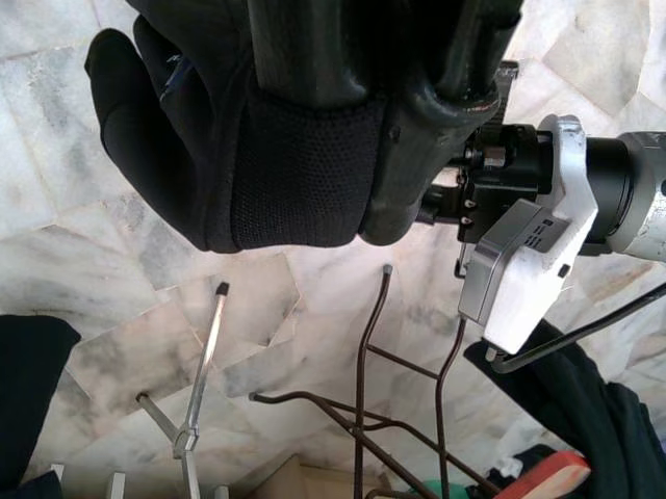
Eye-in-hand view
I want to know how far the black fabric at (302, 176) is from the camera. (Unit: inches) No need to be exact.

3in, roughly.

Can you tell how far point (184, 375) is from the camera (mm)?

1171mm or so.

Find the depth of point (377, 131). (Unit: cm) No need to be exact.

About 6cm.

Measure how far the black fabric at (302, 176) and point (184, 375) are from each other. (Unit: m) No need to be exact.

I'd say 1.23m.

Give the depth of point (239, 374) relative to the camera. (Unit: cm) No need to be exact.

Looks like 124cm.

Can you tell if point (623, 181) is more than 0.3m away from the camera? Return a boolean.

False

